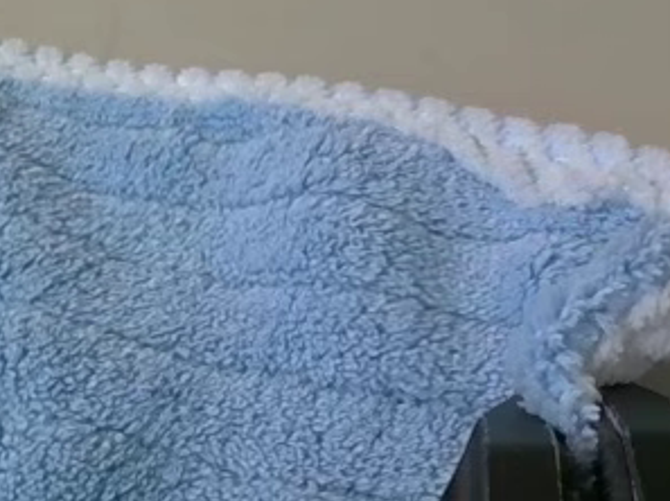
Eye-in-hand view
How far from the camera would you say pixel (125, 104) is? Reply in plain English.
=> 13.6cm, roughly.
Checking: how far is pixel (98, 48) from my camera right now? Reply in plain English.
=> Approximately 16.4cm.
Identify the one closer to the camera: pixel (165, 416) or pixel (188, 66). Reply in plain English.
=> Pixel (165, 416).
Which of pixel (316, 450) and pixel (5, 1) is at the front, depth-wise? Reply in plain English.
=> Pixel (316, 450) is nearer.
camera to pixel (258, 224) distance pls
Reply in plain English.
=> Approximately 11.6cm.
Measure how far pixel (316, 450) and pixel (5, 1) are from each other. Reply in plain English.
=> Roughly 12.0cm.
